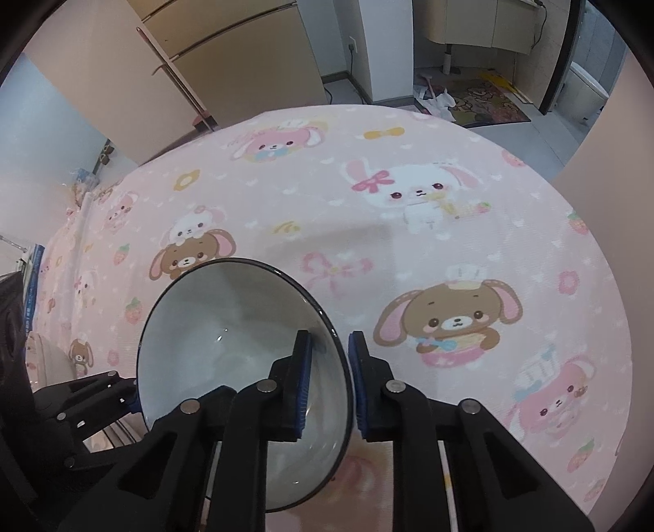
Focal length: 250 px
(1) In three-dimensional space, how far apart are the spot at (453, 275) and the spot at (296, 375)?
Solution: 11.3 cm
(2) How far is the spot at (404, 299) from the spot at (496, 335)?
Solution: 6.5 cm
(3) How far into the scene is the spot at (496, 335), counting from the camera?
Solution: 12.5 cm
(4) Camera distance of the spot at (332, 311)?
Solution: 15.2 cm
